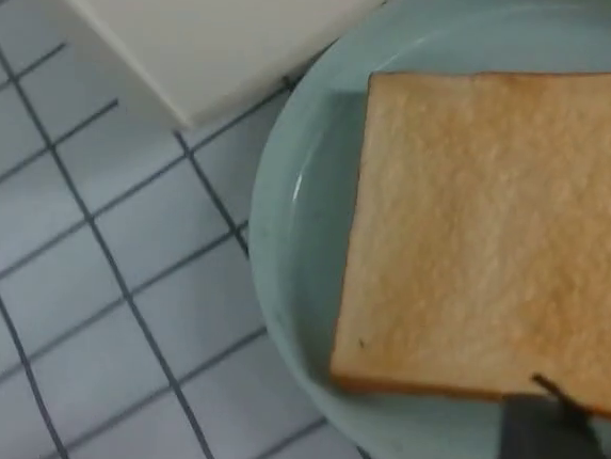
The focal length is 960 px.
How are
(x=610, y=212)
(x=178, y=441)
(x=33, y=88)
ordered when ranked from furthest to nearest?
1. (x=33, y=88)
2. (x=178, y=441)
3. (x=610, y=212)

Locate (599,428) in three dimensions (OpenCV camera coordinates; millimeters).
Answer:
(87, 59, 296)

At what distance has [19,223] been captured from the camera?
0.384m

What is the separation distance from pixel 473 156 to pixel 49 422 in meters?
0.181

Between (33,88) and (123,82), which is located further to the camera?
(33,88)

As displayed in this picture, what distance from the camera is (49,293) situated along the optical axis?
0.370 m

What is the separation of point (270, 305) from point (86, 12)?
0.388ft

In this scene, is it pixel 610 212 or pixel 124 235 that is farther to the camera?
pixel 124 235

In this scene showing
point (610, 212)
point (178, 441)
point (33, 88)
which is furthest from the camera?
point (33, 88)

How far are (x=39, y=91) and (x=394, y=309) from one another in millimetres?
193

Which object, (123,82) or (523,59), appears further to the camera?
(523,59)

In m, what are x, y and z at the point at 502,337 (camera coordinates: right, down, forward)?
(0.058, 0.032, 0.289)

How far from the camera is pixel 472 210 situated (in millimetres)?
301

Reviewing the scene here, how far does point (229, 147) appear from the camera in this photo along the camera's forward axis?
372mm

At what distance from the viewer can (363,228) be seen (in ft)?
1.017

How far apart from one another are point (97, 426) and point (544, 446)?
0.269 m

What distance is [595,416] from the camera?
0.285 metres

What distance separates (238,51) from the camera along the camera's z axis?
31.1cm

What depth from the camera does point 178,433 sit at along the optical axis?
1.118ft

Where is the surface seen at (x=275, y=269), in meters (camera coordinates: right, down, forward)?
(-0.011, 0.014, 0.338)

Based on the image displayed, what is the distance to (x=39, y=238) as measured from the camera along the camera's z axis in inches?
14.93

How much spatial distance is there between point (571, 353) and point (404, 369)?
0.047m

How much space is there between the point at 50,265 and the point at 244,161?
87 millimetres
